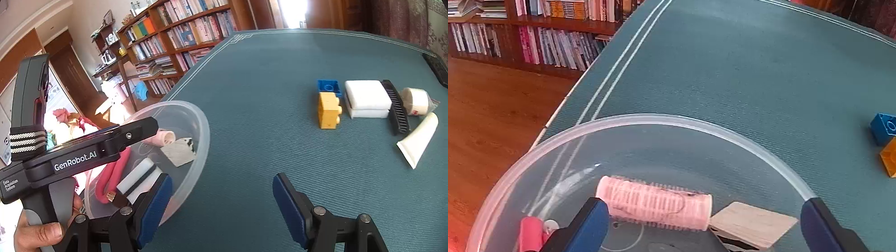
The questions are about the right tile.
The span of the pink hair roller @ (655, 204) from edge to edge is 2.4 centimeters.
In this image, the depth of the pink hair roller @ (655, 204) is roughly 15.5 centimeters.
